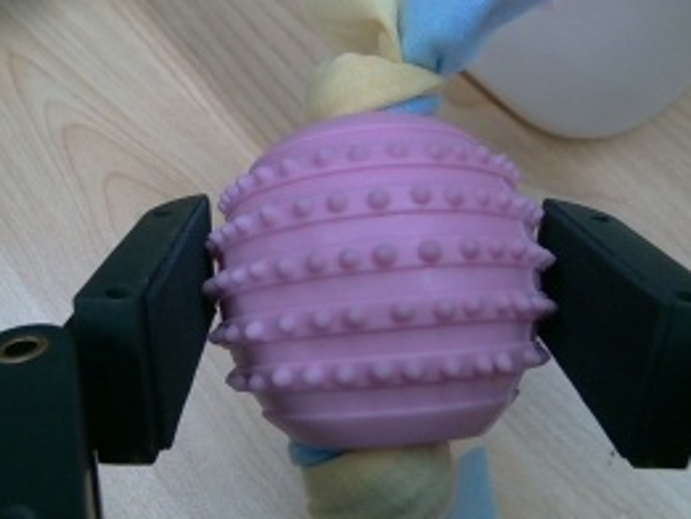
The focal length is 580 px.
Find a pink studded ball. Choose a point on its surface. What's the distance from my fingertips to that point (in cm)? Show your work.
Where the fingertips would meet: at (372, 263), depth ~ 11.2 cm
Pink studded ball: at (379, 258), depth ~ 7.6 cm
Forward = object depth - fingertip depth = 7.6 - 11.2 = -3.6 cm
Right of the fingertips ~ -0.2 cm
Down from the fingertips ~ -0.3 cm
Total distance = sqrt(forward**2 + right**2 + down**2) = sqrt((-3.6)**2 + (-0.2)**2 + (-0.3)**2) = 3.6 cm
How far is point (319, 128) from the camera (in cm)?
9.0
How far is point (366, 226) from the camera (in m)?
0.08
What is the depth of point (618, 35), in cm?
17.2
